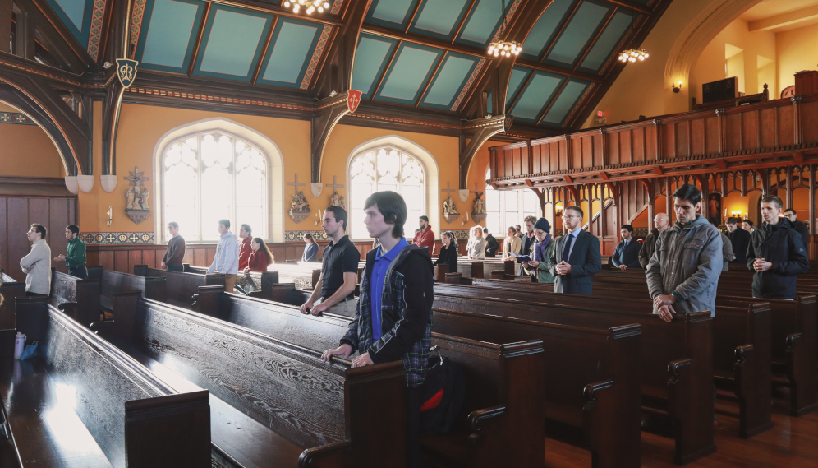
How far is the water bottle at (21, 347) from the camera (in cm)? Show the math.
Edge pixels: (20, 332), (18, 359)
Actual span ≈ 19.7 cm
Apparent span = √((20 − 18)² + (359 − 332)²) = 27 px
Focal length ≈ 570 px
Distance = focal length × actual span ÷ apparent span = 570 × 19.7 ÷ 27 = 415.9 cm
